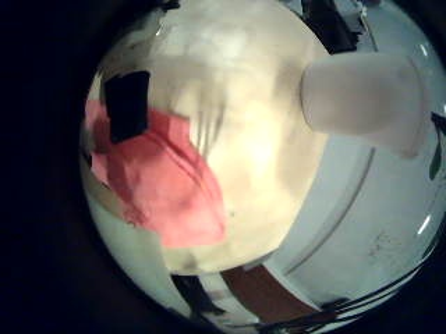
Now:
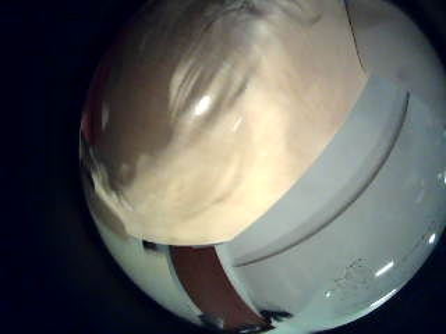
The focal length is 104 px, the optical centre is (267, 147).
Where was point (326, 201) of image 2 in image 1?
[339, 195]
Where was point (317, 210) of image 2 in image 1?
[335, 205]
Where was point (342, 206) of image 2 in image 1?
[352, 195]
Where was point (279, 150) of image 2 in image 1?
[289, 197]
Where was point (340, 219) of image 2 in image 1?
[355, 205]
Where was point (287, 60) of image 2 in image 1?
[283, 179]
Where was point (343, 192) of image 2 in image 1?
[349, 185]
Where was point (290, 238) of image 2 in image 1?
[323, 233]
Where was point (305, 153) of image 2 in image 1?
[302, 189]
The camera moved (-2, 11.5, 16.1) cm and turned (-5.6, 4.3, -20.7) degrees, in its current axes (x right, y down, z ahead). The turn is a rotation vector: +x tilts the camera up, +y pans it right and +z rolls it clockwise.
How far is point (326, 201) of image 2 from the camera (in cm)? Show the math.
Match in image 1: (339, 195)
Lens distortion: too large to triangulate
Depth ≈ 49.3 cm
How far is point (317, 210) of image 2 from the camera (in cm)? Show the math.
Match in image 1: (335, 205)
Lens distortion: too large to triangulate
Depth ≈ 51.2 cm
